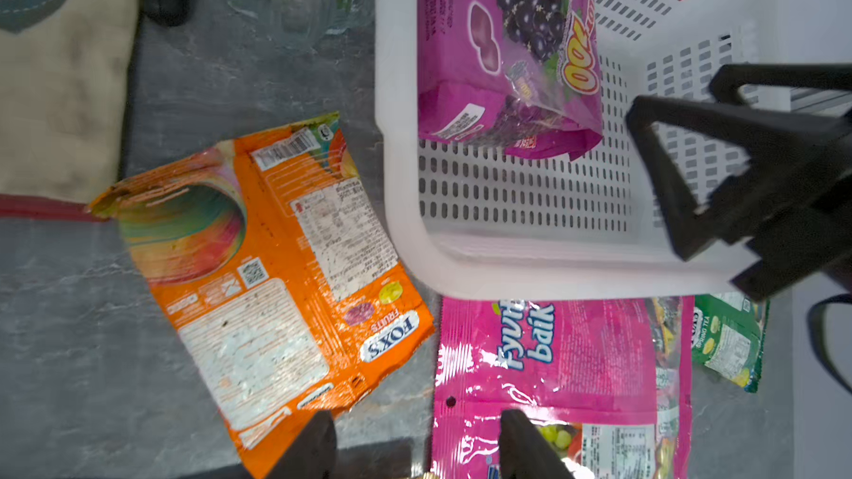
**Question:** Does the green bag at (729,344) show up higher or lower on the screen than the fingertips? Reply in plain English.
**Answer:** In the camera image, the green bag at (729,344) appears higher than the fingertips.

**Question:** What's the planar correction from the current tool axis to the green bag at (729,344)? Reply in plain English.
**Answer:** The in-plane displacement from the gripper axis to the green bag at (729,344) amounts to 0.352m to the right and 0.164m down.

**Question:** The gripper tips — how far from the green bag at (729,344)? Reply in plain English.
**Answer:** The distance separating the green bag at (729,344) from the fingertips is 0.440m.

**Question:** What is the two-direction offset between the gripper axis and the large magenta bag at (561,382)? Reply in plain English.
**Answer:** In the gripper's own frame, pointing the fingers straight at the large magenta bag at (561,382) calls for a shift of 0.113m to the right and 0.109m down.

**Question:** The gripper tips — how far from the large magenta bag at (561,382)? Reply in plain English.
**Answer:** The distance separating the large magenta bag at (561,382) from the fingertips is 0.192m.

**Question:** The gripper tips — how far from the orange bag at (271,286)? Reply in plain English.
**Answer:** The distance separating the orange bag at (271,286) from the fingertips is 0.112m.

